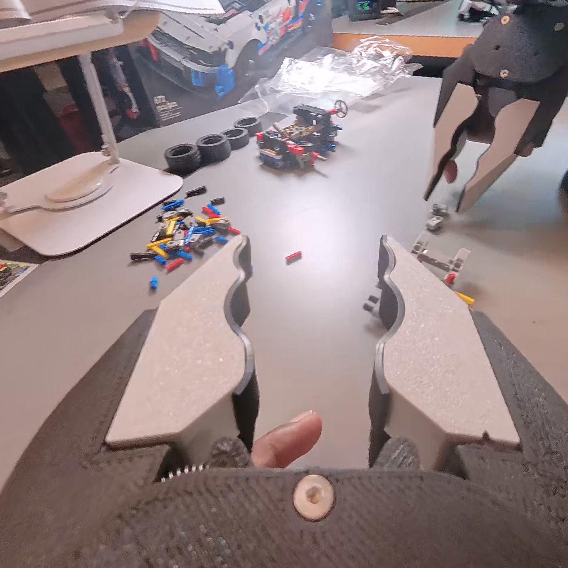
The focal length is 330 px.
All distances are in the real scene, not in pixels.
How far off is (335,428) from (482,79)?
0.987 feet

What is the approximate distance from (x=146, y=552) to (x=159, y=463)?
15 millimetres

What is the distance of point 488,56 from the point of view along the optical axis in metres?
0.25

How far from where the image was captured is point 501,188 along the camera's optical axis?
32.8 centimetres

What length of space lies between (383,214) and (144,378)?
0.963ft

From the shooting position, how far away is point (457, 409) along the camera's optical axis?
0.213 feet

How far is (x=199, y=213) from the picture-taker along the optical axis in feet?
1.22

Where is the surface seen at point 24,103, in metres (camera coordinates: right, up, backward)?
(-0.821, 0.582, -1.130)

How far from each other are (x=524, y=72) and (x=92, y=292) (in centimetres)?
39.7

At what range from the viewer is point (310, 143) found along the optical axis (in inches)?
16.96

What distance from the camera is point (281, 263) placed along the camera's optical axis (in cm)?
29.4

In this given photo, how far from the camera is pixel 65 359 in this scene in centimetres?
25.7

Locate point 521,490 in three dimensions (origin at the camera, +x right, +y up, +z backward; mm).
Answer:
(39, -34, -53)

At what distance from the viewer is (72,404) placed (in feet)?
0.24

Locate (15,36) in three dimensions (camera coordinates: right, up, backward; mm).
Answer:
(-218, 205, -289)

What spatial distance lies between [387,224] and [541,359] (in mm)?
168

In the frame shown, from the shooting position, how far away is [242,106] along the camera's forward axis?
0.60m

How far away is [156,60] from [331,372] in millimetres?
549
